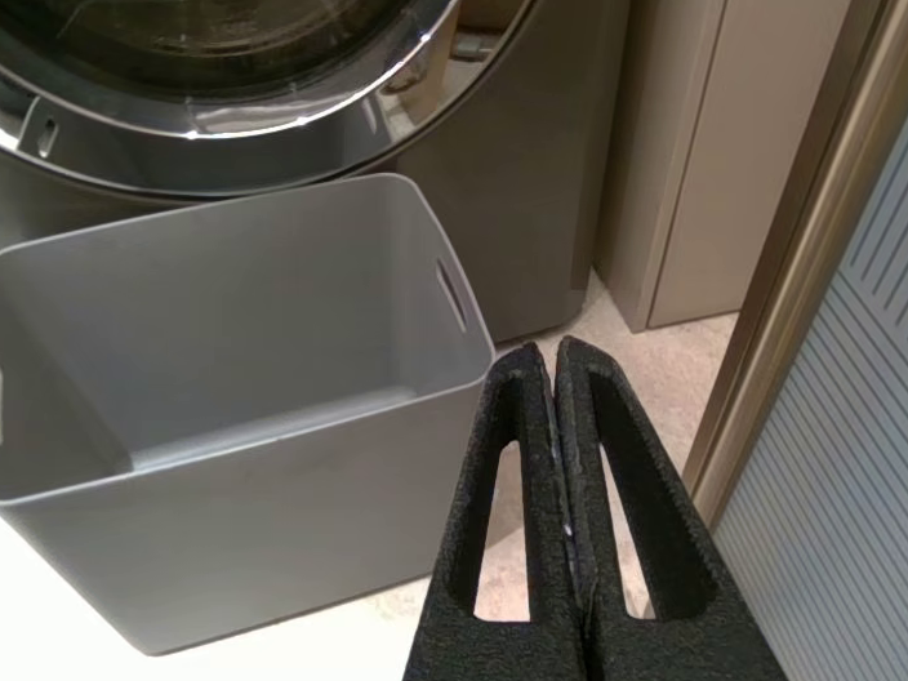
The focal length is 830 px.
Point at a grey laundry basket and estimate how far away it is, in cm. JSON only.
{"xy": [228, 361], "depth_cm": 81.9}
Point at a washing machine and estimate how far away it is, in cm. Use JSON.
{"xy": [22, 81], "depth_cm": 57.5}
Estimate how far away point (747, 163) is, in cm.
81.6
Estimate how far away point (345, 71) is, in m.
0.649
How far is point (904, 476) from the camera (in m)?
0.446
